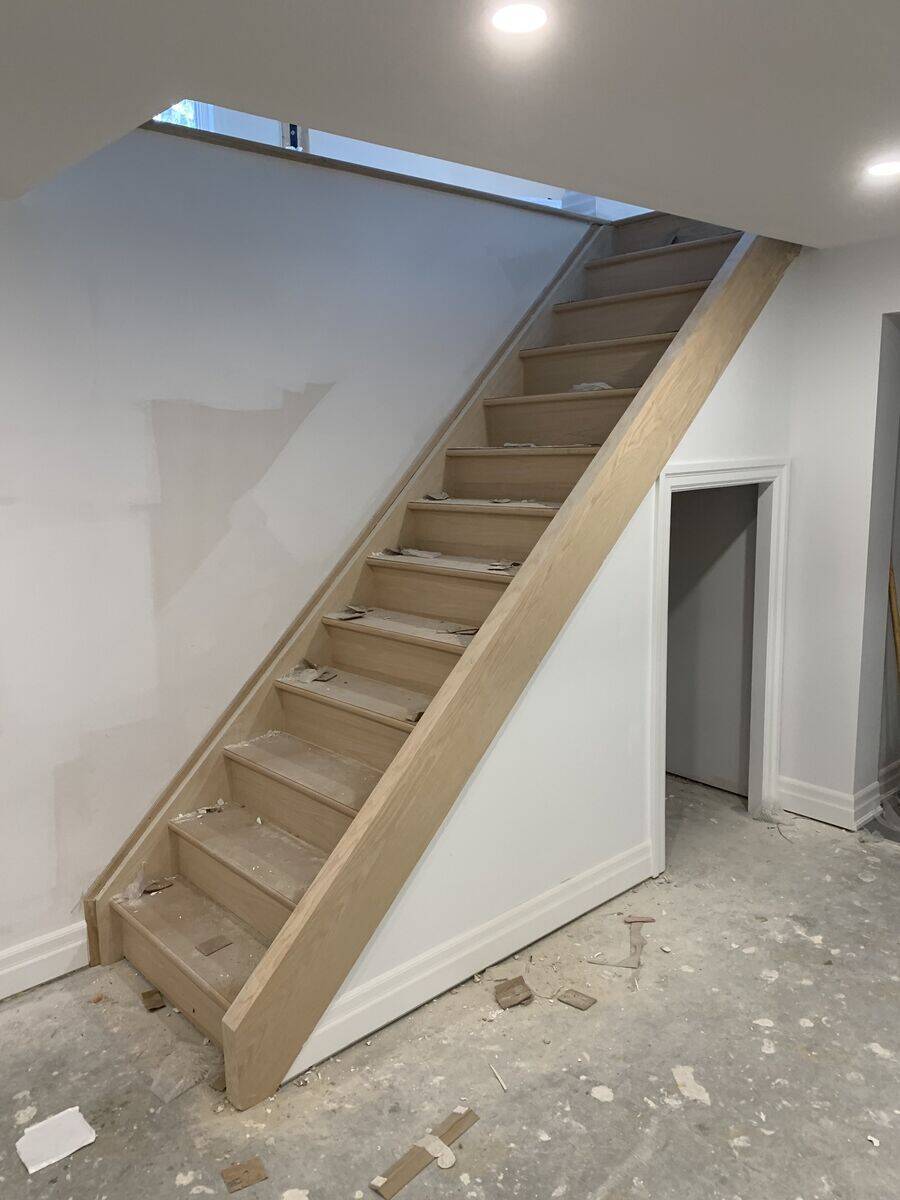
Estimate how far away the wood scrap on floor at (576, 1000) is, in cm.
261.5
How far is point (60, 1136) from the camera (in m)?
2.133
